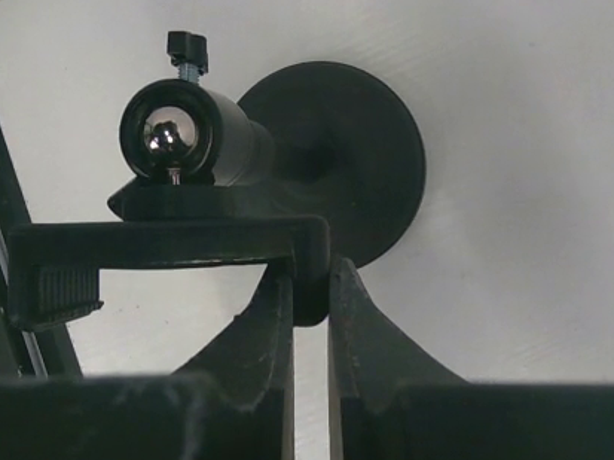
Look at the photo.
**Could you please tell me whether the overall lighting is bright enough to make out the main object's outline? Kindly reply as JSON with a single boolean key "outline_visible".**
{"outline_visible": true}

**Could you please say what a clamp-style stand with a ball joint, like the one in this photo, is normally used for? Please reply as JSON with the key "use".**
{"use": "holding a device, such as a phone, at an adjustable angle"}

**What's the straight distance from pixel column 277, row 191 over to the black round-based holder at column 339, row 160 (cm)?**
3.6

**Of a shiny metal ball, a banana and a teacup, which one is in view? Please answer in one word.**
Ball

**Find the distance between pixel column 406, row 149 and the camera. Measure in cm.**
29.3

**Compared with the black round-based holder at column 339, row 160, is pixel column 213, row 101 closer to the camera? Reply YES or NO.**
YES.

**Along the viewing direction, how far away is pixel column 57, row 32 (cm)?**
35.5

